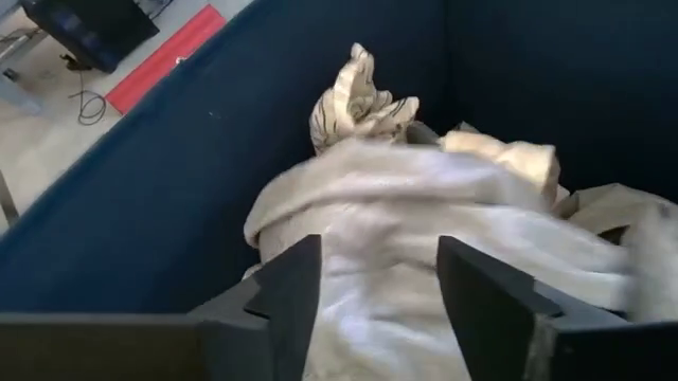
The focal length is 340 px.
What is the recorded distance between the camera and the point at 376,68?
263 millimetres

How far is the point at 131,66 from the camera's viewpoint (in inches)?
80.48

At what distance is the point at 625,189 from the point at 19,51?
2.99 metres

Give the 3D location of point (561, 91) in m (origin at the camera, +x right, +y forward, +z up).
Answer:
(0.154, 0.238, 0.073)

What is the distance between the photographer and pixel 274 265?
8.1cm

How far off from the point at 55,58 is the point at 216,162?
115.65 inches

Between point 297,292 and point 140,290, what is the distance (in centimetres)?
20.0

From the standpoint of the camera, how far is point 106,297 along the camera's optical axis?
211mm

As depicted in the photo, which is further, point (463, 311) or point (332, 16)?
point (332, 16)

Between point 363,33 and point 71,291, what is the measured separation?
243 mm

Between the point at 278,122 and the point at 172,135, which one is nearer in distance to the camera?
the point at 172,135

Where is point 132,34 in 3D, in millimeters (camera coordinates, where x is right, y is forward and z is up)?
(-1275, 2070, 980)

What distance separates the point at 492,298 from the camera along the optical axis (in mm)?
73

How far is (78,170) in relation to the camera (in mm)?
178

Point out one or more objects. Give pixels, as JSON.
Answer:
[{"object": "cream fabric", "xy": [424, 232]}]

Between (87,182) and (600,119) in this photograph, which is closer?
(87,182)

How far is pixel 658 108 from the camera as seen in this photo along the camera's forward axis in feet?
0.65

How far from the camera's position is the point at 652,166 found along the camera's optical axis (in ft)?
0.74
